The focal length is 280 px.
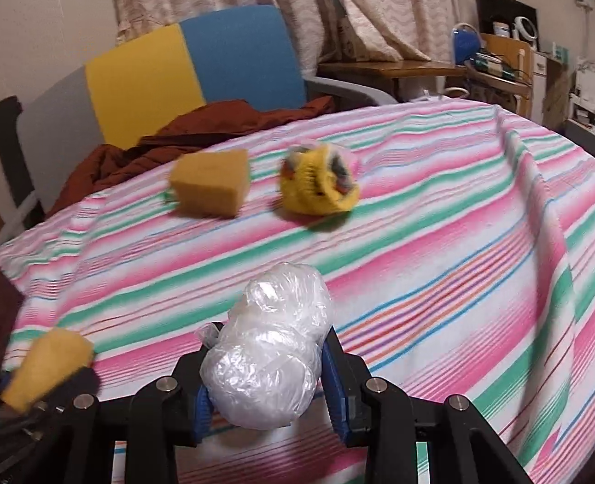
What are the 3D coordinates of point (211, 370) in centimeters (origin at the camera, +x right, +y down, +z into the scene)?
(-2.4, 3.7, 7.4)

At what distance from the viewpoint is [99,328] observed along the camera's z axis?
0.171 metres

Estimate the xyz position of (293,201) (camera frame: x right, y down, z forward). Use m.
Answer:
(-0.003, -0.034, 0.233)

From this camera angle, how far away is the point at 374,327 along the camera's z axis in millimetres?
150

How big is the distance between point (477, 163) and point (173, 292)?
0.353 metres

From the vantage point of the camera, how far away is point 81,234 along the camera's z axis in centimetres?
29.6

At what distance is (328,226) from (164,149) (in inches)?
17.68

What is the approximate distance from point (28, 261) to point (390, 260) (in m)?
0.442

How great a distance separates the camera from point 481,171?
27.2 cm

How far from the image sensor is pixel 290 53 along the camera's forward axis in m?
0.870

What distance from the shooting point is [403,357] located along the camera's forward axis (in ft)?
0.433

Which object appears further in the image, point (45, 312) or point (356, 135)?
point (356, 135)

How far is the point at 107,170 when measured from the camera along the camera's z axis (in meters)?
0.535

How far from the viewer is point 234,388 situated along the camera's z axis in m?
0.071

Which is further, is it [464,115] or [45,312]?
[464,115]

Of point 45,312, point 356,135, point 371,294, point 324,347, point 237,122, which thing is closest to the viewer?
point 324,347

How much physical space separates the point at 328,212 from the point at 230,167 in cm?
10.1

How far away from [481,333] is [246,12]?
1133 millimetres

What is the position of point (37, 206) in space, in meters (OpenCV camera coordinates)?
(-0.989, -0.154, 0.742)

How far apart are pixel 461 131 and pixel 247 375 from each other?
0.457 metres

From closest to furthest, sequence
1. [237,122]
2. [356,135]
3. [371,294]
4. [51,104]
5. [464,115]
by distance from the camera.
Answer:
[371,294] < [356,135] < [464,115] < [237,122] < [51,104]

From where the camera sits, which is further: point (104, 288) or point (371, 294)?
point (104, 288)

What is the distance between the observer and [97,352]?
15.3 centimetres
